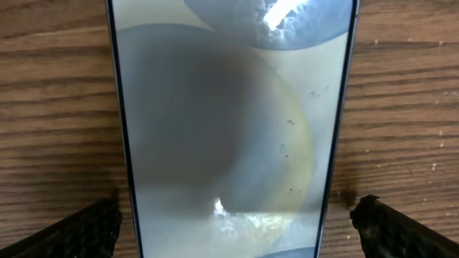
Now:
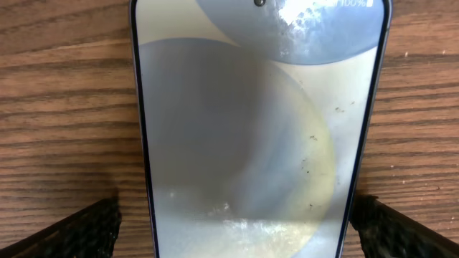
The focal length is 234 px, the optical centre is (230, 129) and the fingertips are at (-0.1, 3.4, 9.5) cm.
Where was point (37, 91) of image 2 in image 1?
[12, 80]
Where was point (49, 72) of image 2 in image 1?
[23, 60]
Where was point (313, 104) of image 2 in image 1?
[289, 89]
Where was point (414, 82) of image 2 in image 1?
[384, 69]
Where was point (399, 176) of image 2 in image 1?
[375, 160]
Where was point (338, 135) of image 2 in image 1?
[314, 120]
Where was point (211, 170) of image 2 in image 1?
[195, 163]
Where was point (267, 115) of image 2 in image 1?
[247, 100]
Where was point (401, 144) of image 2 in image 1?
[375, 129]
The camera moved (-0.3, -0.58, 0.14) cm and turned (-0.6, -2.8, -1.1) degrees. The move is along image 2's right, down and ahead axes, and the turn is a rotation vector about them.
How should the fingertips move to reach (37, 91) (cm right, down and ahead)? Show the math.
Match in image 1: (12, 80)
Lens distortion: small
Corrected for the turn = (12, 80) rotated by (0.6, 2.8, 1.1) degrees = (33, 76)
Parallax in y = 76 - 91 = -15 px
Pixels from centre = 76 - 129 = -53 px
Depth = (focal length * move down - pixels from centre * move ahead) / parallax = (234 * (-0.58) - (-53) * 0.14) / (-15) = (-135.72 - (-7.42)) / (-15) = -128.3 / (-15) = 8.6 cm
Right of the camera = (x - centre x) * depth / focal length = (37 - 230) * 8.6 / 234 = -7.1 cm
Down from the camera = (y - centre y) * depth / focal length = (91 - 129) * 8.6 / 234 = -1.4 cm
From the fingertips = (right, down, depth) - fingertips = (-7.1, -1.4, 8.6) - (-0.1, 3.4, 9.5) = (-7.0, -4.8, -0.9) cm
Is that point where the fingertips would close? no
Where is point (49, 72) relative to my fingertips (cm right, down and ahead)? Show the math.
Match in image 1: (23, 60)
Lens distortion: small
Corrected for the turn = (23, 60) rotated by (0.6, 2.8, 1.1) degrees = (43, 56)
Parallax in y = 56 - 72 = -16 px
Pixels from centre = 56 - 129 = -73 px
Depth = (focal length * move down - pixels from centre * move ahead) / parallax = (234 * (-0.58) - (-73) * 0.14) / (-16) = (-135.72 - (-10.22)) / (-16) = -125.5 / (-16) = 7.8 cm
Right of the camera = (x - centre x) * depth / focal length = (49 - 230) * 7.8 / 234 = -6.0 cm
Down from the camera = (y - centre y) * depth / focal length = (72 - 129) * 7.8 / 234 = -1.9 cm
From the fingertips = (right, down, depth) - fingertips = (-6.0, -1.9, 7.8) - (-0.1, 3.4, 9.5) = (-5.9, -5.3, -1.7) cm
Is that point where the fingertips would close? no
